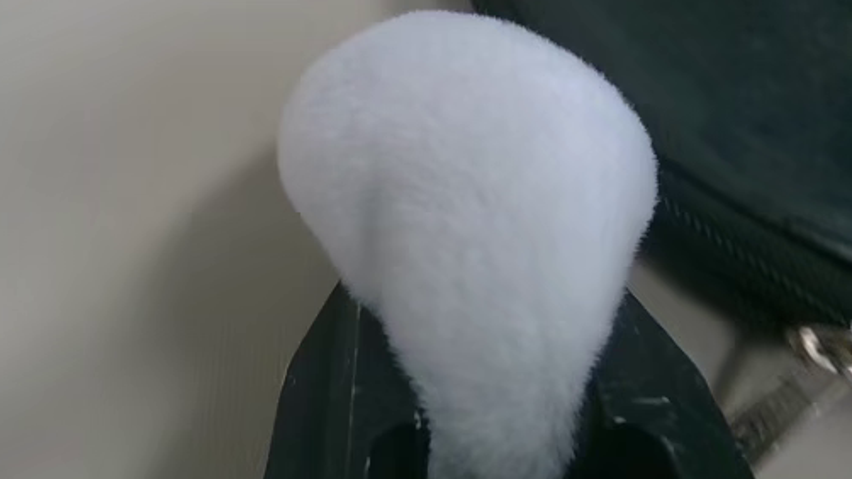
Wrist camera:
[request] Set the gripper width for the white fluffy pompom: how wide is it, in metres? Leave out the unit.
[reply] 0.034
